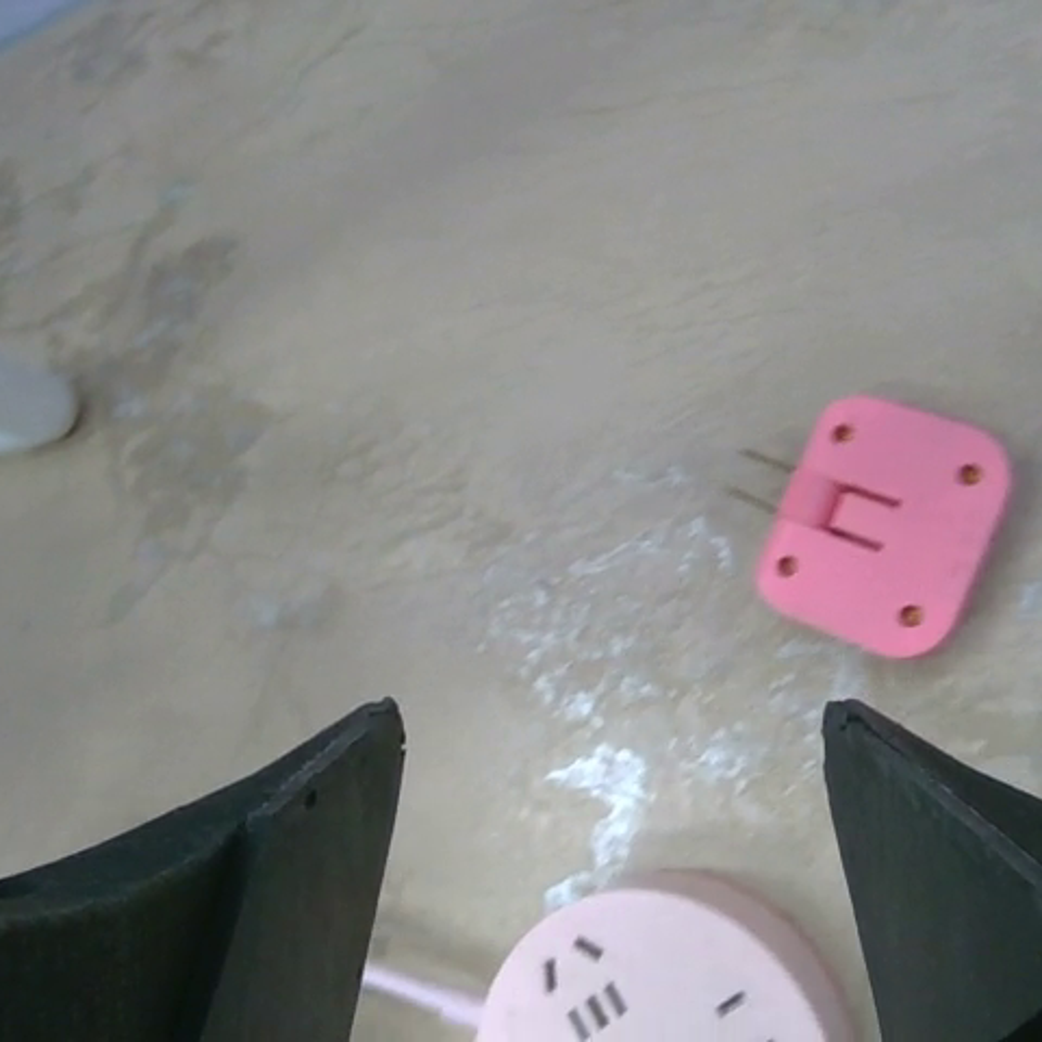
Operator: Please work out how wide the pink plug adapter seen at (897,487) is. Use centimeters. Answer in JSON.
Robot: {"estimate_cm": 5.6}
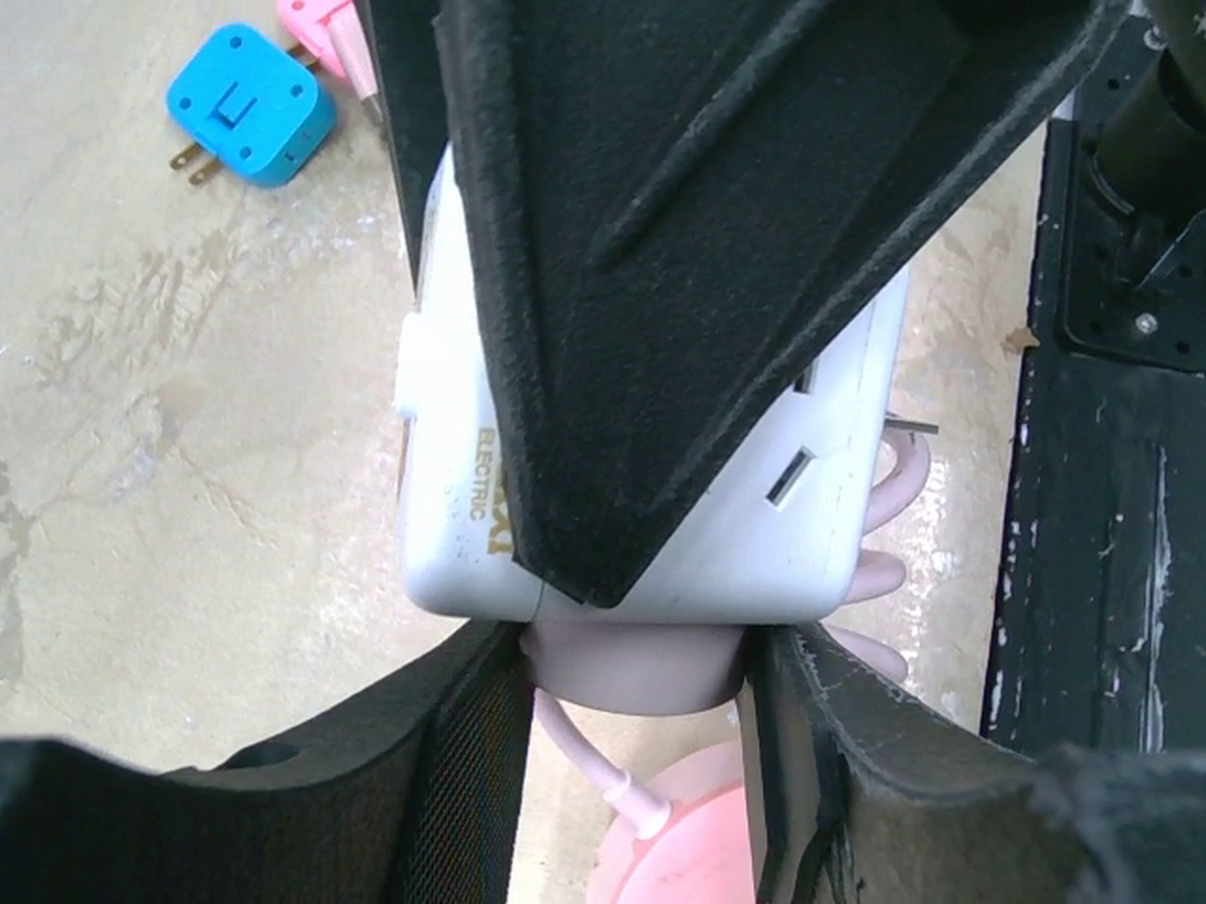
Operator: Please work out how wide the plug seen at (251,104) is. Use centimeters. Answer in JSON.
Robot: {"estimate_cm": 7.0}
